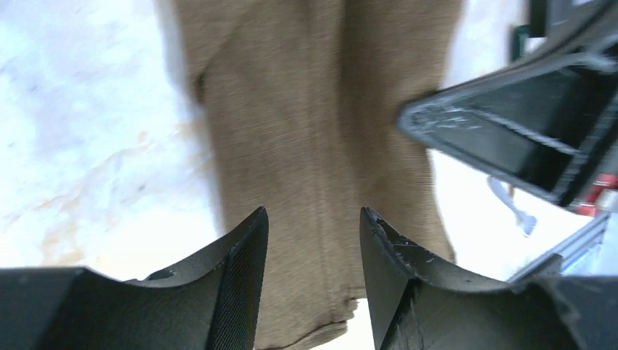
proximity winner point (x=597, y=250) vs point (x=72, y=35): Point (x=72, y=35)
distance from point (x=304, y=111) to point (x=117, y=28): 10 centimeters
point (x=379, y=17) → point (x=597, y=250) length: 78 centimeters
point (x=117, y=28) depth from viewpoint: 13 centimeters
